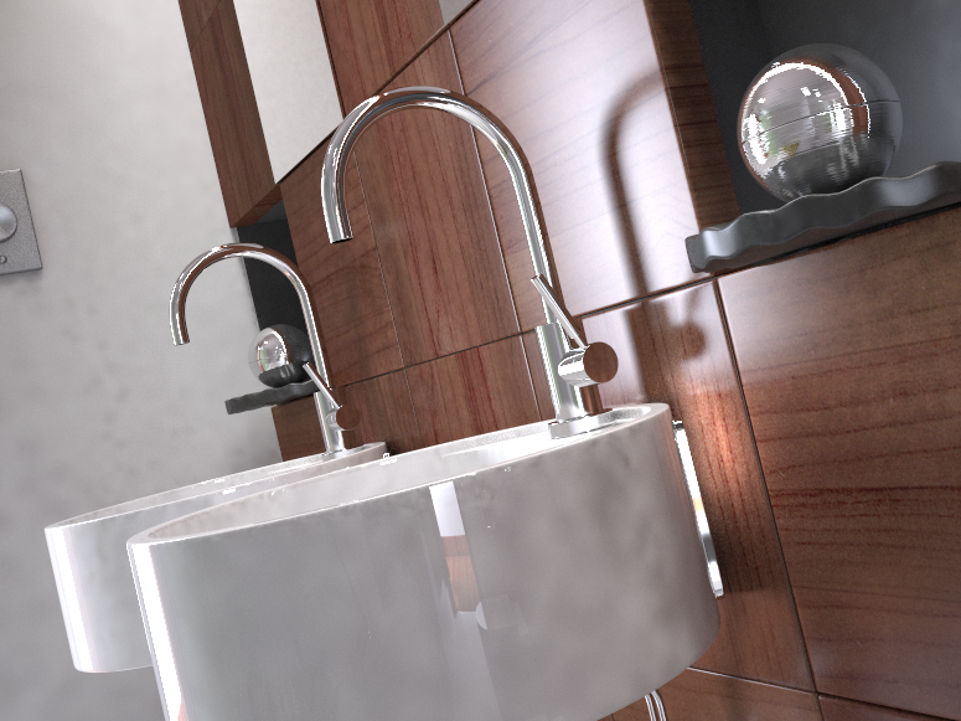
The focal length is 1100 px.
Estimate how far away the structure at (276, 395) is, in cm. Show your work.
Edges: (225, 406), (316, 388)
True size ≈ 14.9 cm
Size in pixels = √((316 − 225)² + (406 − 388)²) = 93 px
Depth = focal length × true size ÷ size in pixels = 1100 × 14.9 ÷ 93 = 176.2 cm
